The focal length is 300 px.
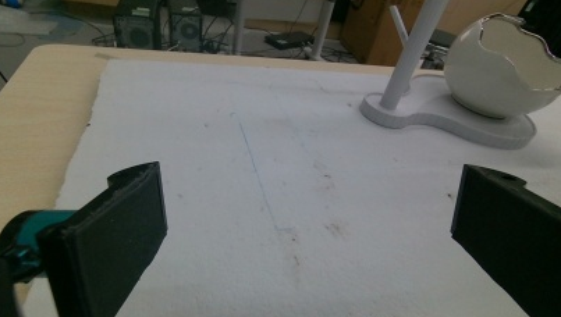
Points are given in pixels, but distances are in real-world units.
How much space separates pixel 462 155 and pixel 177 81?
1.068ft

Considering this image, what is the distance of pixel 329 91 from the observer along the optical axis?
15.26 inches

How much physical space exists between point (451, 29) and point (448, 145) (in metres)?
3.11

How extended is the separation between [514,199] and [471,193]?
0.047 ft

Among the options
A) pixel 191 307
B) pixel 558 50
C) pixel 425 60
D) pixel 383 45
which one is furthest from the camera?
pixel 558 50

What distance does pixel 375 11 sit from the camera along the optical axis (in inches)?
85.07

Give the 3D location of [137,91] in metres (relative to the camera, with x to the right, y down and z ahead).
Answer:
(-0.146, -0.069, 0.307)

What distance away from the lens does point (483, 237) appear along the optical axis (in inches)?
3.26

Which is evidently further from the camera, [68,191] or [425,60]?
[425,60]

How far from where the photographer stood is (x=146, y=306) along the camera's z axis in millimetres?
156

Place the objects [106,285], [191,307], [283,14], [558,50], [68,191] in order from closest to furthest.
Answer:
1. [106,285]
2. [191,307]
3. [68,191]
4. [283,14]
5. [558,50]

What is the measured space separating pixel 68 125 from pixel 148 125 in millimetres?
79

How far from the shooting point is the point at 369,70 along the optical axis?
0.52 meters

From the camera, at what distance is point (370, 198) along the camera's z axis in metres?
0.25

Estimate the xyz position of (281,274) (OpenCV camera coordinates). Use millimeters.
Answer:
(1, 71, 183)

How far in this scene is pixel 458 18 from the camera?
2777 mm

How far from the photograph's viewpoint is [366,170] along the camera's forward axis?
276 millimetres

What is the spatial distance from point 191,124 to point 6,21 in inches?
89.63

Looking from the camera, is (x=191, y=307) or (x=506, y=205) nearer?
(x=506, y=205)

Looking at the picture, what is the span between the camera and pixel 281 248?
198mm

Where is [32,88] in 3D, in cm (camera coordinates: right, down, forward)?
(-25.7, -7.3, 30.9)

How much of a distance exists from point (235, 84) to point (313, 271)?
0.24m

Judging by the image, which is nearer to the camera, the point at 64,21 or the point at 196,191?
the point at 196,191
